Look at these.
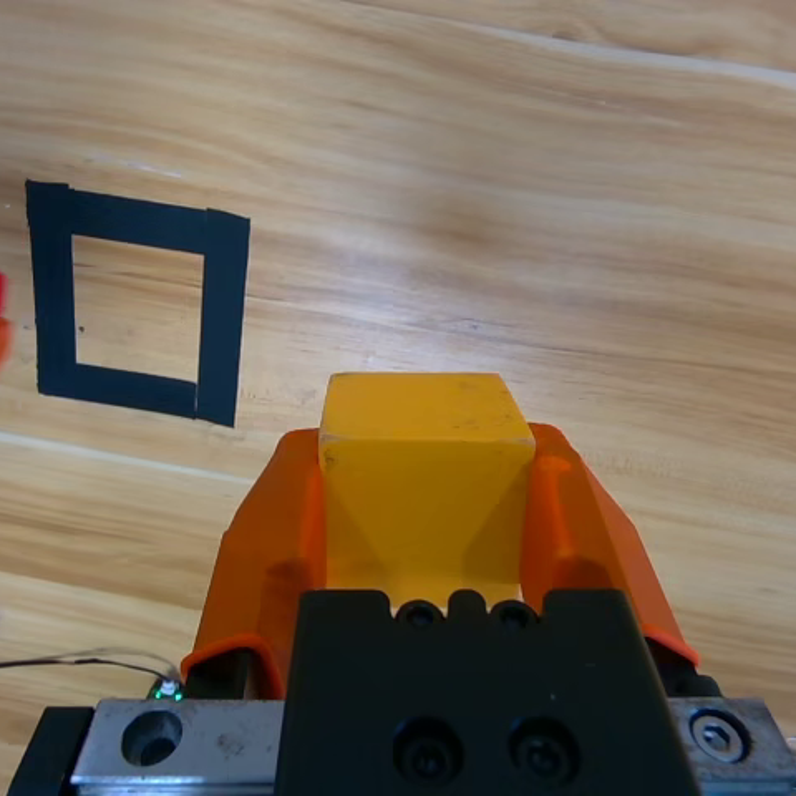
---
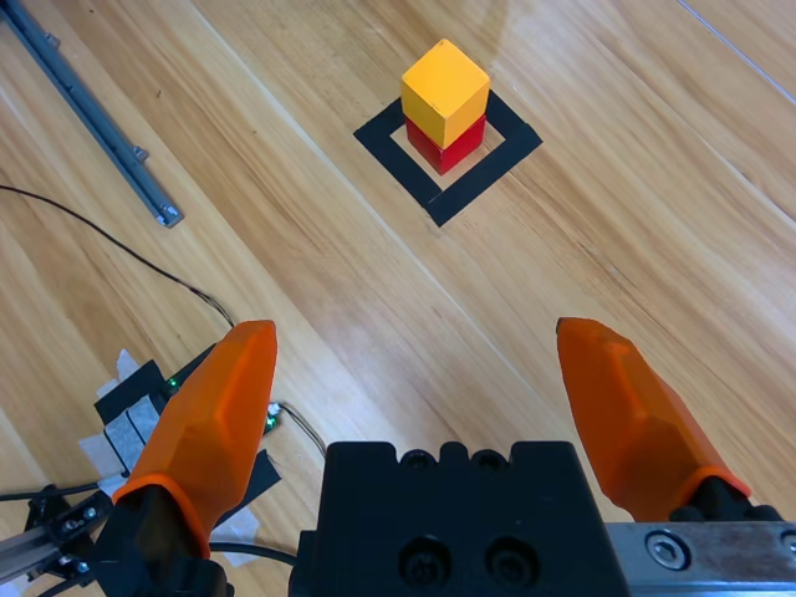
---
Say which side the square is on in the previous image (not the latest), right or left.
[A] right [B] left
B
